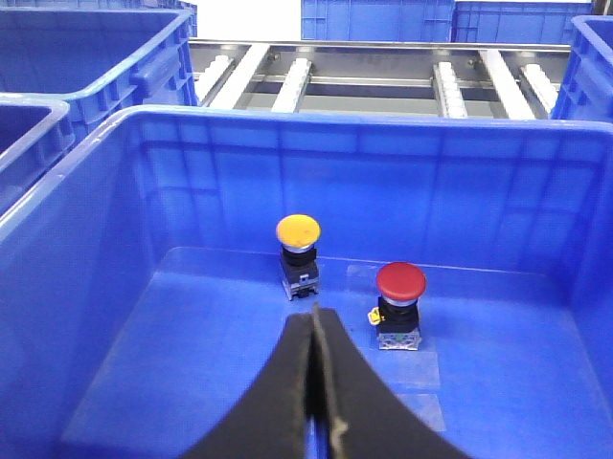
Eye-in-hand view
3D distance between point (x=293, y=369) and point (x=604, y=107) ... 54.2 centimeters
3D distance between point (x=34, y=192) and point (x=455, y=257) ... 36.8 centimeters
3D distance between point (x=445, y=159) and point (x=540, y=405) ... 20.6 centimeters
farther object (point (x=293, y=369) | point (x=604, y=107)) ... Point (x=604, y=107)
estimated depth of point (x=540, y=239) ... 44.2 centimeters
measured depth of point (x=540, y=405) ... 36.1 centimeters
